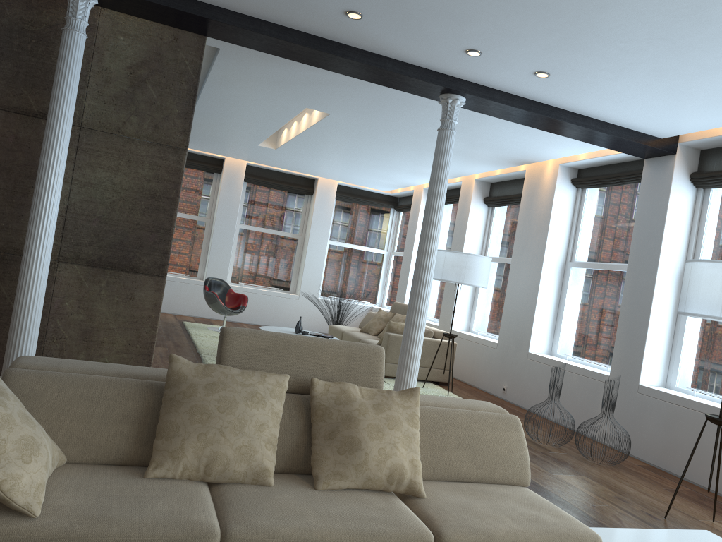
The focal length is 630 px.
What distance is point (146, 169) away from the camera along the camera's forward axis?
4780 millimetres

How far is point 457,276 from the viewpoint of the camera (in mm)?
7342

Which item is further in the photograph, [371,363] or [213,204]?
[213,204]

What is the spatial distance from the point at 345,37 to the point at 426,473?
3.26 metres

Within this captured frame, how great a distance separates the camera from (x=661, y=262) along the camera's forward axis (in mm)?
5955

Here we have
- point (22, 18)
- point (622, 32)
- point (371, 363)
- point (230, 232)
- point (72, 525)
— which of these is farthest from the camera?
point (230, 232)

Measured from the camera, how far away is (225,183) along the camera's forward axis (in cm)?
1163

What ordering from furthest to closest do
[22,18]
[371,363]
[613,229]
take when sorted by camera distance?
[613,229] > [22,18] > [371,363]

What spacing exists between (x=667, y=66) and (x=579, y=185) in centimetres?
346

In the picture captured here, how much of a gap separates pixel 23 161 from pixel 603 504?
15.5 ft

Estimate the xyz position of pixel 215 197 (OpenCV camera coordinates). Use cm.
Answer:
(-277, -139, 1190)

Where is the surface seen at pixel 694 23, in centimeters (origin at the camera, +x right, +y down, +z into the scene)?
(191, -141, 358)

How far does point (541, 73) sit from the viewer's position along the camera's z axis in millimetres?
4703

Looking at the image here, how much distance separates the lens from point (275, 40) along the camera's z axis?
4.69 meters

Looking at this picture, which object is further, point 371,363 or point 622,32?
point 622,32

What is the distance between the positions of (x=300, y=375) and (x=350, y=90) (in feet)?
12.7

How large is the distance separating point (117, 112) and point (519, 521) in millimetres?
3949

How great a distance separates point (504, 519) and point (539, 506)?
1.00ft

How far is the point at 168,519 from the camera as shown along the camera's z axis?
2035 millimetres

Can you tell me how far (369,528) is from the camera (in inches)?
88.2

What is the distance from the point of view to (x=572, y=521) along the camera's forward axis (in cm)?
264

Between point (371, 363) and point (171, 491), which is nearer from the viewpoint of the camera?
point (171, 491)

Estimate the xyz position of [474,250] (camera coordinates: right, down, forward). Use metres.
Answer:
(1.75, -0.32, 9.63)
